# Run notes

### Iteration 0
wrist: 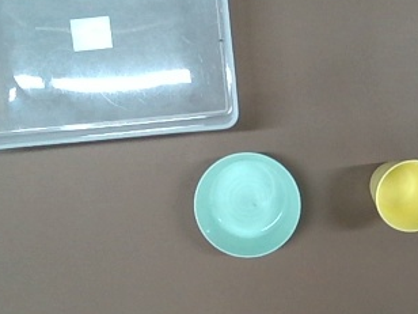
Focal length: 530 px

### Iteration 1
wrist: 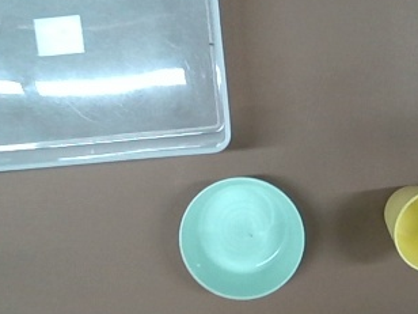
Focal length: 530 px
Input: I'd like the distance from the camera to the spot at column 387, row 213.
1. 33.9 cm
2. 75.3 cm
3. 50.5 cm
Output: 3
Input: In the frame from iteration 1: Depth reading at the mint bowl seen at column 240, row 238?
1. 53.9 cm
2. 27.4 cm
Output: 1
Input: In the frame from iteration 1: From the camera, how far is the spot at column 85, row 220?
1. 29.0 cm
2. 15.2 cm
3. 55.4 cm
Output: 3

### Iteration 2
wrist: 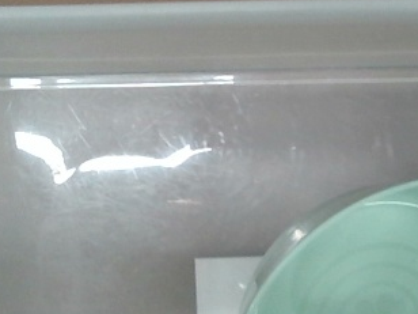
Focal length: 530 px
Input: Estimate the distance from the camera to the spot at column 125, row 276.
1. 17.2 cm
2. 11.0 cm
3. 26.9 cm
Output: 3
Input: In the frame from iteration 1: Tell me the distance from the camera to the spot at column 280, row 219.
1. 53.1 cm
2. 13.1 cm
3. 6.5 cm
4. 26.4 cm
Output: 1
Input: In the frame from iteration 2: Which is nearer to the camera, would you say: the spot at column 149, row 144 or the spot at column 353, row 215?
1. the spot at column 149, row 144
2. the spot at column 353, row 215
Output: 2
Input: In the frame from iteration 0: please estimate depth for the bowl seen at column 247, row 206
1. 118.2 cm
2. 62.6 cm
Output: 2
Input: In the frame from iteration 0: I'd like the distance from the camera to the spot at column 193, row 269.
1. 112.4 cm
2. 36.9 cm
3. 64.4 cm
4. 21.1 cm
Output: 3
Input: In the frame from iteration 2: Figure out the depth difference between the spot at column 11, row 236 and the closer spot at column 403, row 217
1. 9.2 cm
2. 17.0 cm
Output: 1
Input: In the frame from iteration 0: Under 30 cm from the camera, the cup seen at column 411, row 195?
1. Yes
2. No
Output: 2
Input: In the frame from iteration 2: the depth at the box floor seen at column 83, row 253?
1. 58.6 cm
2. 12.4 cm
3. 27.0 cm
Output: 3
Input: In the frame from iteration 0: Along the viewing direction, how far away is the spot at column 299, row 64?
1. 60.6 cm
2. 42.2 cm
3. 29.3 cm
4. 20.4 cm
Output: 1
